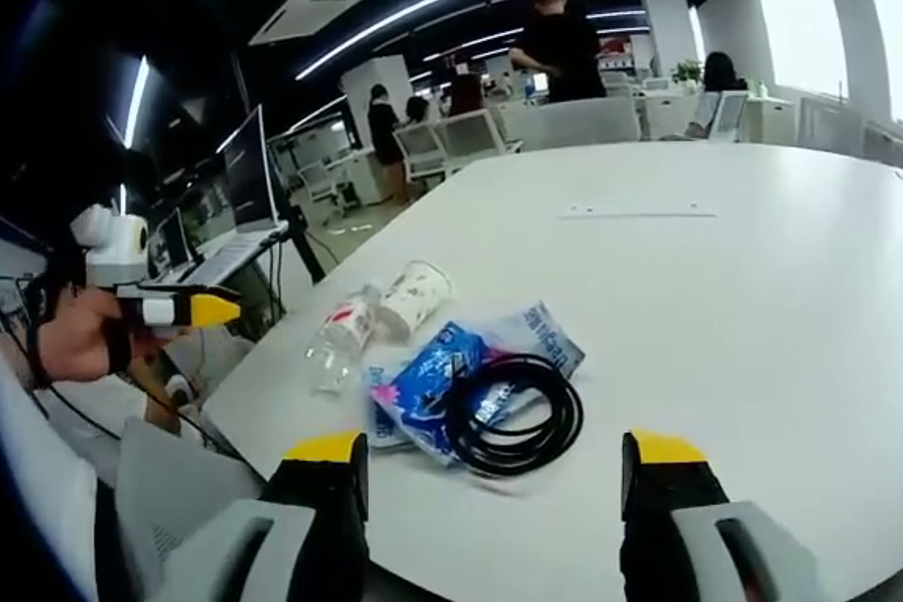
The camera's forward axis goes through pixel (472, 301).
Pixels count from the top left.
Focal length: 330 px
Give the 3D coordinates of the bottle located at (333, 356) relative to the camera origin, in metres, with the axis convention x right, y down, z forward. (-0.191, 0.086, 0.376)
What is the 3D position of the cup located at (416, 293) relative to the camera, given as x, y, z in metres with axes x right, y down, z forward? (-0.084, 0.007, 0.394)
